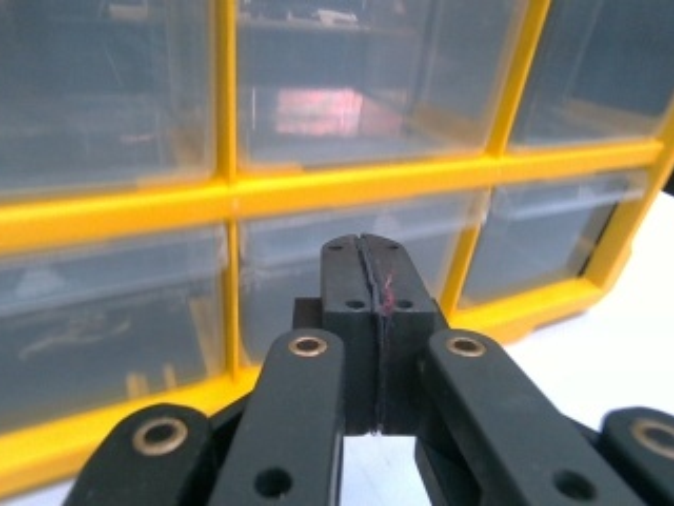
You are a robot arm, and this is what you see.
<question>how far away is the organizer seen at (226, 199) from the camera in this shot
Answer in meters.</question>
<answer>Its depth is about 0.153 metres.</answer>
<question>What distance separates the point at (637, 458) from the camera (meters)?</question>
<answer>The point at (637, 458) sits about 0.055 metres away.</answer>
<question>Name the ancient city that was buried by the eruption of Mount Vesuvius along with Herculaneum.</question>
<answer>Pompeii</answer>
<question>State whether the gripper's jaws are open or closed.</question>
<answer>The gripper's jaws are closed.</answer>
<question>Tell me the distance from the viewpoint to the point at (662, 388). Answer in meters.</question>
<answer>About 0.272 metres.</answer>
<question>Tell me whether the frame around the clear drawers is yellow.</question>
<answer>Yes, the frame around the clear drawers is yellow.</answer>
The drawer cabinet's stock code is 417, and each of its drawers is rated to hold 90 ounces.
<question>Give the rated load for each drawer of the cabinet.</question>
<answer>Each drawer is rated to hold 90 ounces.</answer>
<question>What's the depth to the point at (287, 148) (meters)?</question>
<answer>Maybe 0.160 metres.</answer>
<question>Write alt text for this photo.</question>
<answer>A black robotic gripper points toward a cabinet of see-through drawers on a white surface.</answer>
